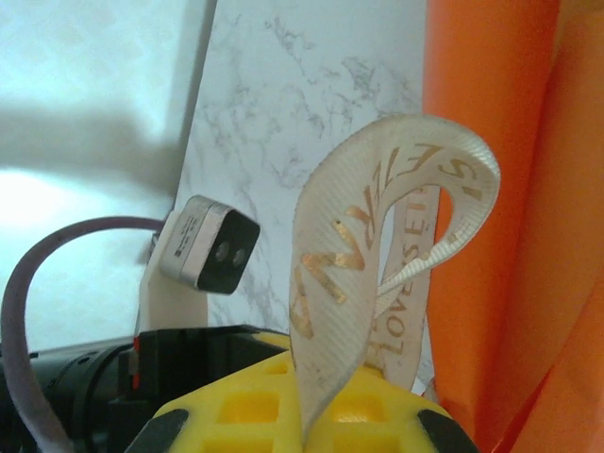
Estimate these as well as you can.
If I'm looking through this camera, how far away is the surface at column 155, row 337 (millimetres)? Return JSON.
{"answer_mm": 142}
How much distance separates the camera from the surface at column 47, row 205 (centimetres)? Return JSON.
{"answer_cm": 57.2}
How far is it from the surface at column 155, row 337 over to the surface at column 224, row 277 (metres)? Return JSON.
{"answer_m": 0.052}
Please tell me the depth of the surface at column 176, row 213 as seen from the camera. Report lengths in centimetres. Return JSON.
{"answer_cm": 18.2}
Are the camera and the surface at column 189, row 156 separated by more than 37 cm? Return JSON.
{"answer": true}
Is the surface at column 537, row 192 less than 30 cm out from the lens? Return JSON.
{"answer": true}
